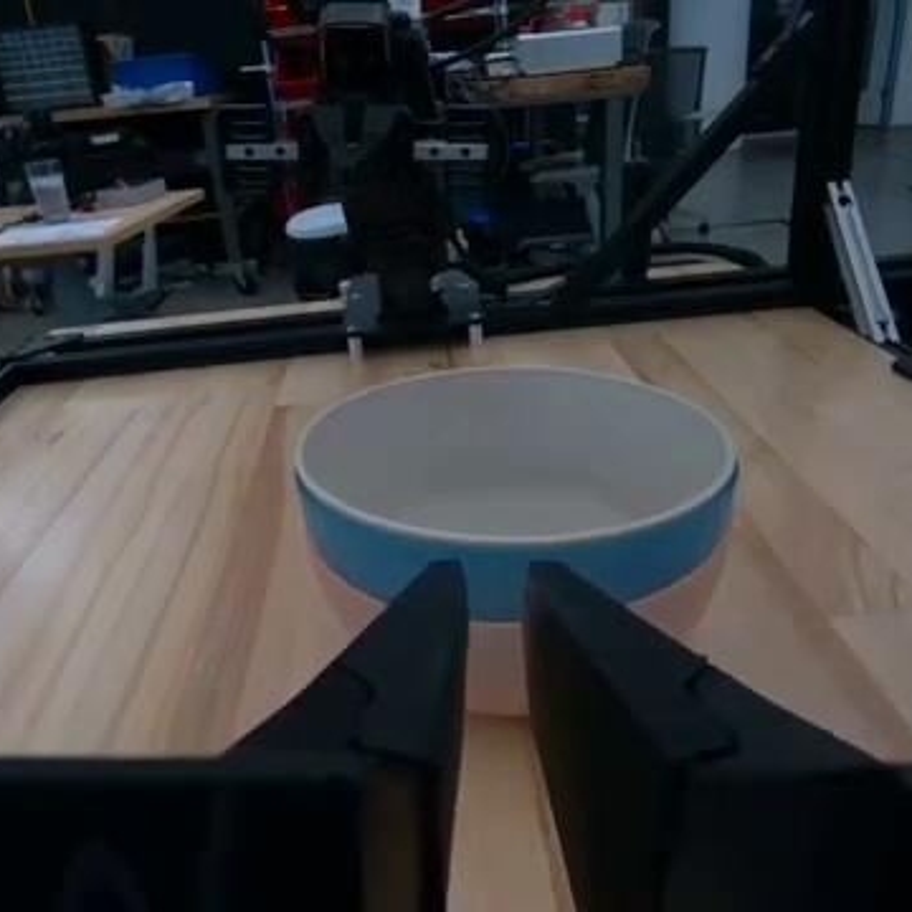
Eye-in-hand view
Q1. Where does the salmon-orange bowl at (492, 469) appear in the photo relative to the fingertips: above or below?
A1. The salmon-orange bowl at (492, 469) appears above the fingertips in the photo.

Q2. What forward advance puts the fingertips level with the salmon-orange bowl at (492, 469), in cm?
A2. It's 27.6 cm.

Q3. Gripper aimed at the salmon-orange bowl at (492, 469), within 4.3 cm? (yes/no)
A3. no

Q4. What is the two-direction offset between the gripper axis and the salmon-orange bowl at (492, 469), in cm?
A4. It's 1.7 cm right and 8.3 cm down.

